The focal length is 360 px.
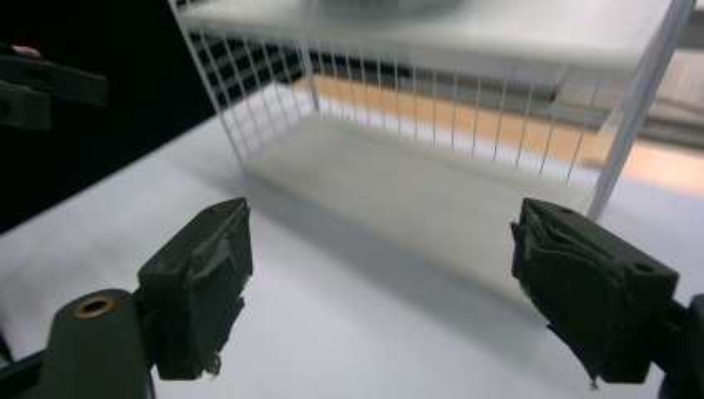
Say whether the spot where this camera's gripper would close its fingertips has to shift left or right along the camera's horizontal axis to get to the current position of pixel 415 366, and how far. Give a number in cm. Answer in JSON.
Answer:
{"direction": "right", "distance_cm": 3.9}

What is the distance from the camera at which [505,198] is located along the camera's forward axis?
1.175 ft

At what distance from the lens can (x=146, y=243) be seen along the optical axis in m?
0.408

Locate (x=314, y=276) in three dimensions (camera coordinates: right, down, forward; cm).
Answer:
(-3.5, 7.3, 34.0)

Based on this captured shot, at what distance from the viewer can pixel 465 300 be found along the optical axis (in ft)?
0.978

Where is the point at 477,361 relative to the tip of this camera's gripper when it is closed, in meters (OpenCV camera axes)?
(0.083, 0.112, 0.149)

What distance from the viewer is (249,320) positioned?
31.7 cm

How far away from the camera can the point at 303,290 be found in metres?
0.332

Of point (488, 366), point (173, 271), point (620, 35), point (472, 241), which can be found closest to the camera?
point (173, 271)

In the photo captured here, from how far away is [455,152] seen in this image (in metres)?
0.425

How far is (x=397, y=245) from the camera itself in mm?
349

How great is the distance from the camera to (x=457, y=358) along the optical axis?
26.5 centimetres

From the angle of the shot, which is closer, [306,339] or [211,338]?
[211,338]

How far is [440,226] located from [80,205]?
470 mm

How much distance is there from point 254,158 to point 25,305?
28.4 centimetres

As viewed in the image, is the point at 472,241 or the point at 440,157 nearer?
the point at 472,241

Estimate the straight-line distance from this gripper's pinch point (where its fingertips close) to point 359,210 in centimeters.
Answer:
26.8

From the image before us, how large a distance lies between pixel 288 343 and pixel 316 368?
33 mm

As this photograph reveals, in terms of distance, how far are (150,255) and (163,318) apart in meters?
0.382

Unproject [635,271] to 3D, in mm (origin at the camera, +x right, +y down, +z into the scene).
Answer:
(48, 12, 61)

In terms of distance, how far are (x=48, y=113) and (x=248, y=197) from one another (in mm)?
233

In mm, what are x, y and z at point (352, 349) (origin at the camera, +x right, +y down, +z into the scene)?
(1, 118, 283)

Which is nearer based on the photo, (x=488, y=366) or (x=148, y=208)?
(x=488, y=366)

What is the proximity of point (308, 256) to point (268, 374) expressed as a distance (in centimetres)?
11.5

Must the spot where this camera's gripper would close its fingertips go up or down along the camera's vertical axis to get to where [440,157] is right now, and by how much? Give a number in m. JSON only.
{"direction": "up", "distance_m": 0.056}

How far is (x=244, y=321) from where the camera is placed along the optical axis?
1.037 ft

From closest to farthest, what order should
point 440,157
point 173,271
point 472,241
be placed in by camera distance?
point 173,271 < point 472,241 < point 440,157
